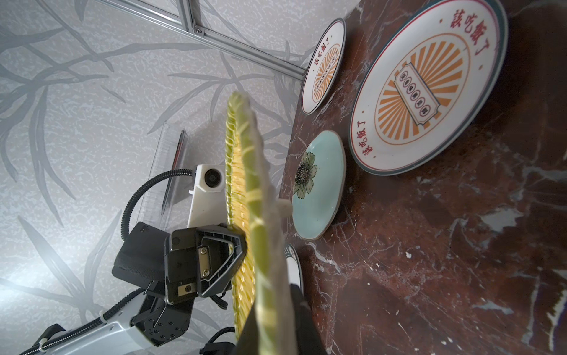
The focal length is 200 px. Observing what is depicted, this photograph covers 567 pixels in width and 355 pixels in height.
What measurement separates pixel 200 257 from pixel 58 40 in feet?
2.60

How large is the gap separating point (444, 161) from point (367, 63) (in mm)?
225

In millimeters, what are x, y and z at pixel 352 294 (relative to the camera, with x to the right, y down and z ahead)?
(100, 142, 262)

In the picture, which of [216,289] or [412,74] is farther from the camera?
[412,74]

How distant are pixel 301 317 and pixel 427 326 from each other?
6.87 inches

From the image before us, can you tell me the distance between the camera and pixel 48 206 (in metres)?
0.57

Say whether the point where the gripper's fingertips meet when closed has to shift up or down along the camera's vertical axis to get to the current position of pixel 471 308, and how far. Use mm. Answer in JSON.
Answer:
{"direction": "down", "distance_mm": 39}

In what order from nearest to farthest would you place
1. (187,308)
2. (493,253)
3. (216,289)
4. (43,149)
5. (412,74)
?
(493,253)
(216,289)
(412,74)
(187,308)
(43,149)

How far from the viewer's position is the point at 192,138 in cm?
67.1

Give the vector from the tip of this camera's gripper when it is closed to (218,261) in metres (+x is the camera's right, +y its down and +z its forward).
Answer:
(-0.060, 0.029, 0.109)

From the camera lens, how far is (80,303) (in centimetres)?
60.2

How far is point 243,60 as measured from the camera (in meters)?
0.70

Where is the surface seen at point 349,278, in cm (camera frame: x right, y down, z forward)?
(10.0, 12.7, 27.2)

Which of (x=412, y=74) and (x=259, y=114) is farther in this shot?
(x=259, y=114)

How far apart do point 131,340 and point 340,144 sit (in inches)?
15.62

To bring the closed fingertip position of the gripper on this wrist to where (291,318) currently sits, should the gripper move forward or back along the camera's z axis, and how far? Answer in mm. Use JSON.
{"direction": "back", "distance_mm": 34}

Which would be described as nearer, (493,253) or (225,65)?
(493,253)

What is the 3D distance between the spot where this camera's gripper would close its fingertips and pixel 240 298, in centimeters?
10.9

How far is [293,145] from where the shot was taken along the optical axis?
0.62 metres

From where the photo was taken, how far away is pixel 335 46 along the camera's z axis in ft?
1.52

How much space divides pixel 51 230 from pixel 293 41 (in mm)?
887

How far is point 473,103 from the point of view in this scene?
158 mm

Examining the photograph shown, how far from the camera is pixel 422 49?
0.23 m

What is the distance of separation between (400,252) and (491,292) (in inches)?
2.92

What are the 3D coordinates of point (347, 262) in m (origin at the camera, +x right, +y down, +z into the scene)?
(0.100, 0.112, 0.284)

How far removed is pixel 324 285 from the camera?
32.2 centimetres

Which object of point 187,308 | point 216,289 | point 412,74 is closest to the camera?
point 216,289
